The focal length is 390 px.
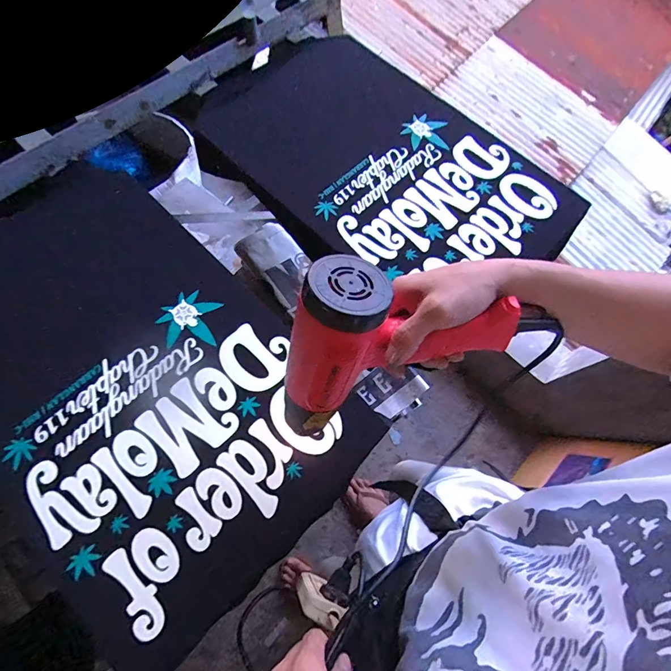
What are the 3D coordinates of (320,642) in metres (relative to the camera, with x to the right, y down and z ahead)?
(-0.013, 0.273, 0.346)

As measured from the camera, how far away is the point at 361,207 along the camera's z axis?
0.66 m

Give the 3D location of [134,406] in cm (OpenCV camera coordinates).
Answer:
(-27.4, 9.6, 52.9)

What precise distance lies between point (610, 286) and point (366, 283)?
22.7 cm

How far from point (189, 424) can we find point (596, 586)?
45.7cm

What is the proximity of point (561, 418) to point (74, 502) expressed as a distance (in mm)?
1369

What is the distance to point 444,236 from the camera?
64.7 centimetres

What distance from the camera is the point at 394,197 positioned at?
0.67 meters

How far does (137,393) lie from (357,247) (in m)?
0.39

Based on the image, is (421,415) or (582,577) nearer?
(582,577)

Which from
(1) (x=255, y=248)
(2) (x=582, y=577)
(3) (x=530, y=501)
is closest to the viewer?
(2) (x=582, y=577)

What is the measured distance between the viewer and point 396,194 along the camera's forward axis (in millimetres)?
679

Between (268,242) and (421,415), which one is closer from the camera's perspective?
(268,242)

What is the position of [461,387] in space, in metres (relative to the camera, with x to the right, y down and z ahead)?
(0.459, 0.190, 1.423)

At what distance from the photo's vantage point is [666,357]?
36.5cm

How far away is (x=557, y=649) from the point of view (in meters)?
0.23

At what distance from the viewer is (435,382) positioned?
1.42 meters

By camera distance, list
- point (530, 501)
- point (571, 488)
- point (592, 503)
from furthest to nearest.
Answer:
point (530, 501) → point (571, 488) → point (592, 503)

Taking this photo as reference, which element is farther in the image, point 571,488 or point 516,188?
point 516,188

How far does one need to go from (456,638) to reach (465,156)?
0.72 meters

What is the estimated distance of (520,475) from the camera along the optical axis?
143.9 centimetres

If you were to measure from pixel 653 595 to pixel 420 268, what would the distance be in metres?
0.49

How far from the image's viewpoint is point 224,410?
1.747 ft
